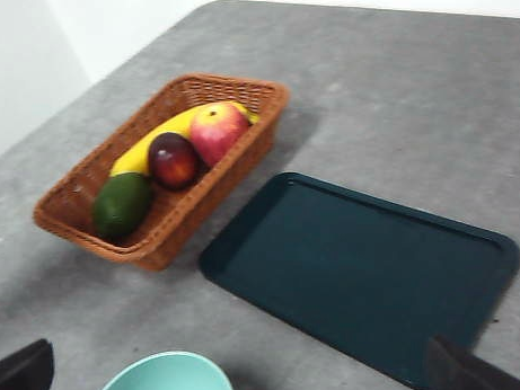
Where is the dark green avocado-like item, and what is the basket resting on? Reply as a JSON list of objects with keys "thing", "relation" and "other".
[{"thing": "avocado-like item", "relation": "in", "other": "basket"}, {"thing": "basket", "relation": "on", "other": "grey surface"}]

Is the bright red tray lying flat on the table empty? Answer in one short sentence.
The tray is empty, but it is a dark blue-green colour, not bright red.

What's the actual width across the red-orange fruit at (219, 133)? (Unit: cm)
6.8

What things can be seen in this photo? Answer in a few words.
Wicker basket, several fruits, tray, bowl, gripper fingers

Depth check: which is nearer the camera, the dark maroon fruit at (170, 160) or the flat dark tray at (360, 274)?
flat dark tray

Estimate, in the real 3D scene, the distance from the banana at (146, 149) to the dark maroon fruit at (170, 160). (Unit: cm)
5.7

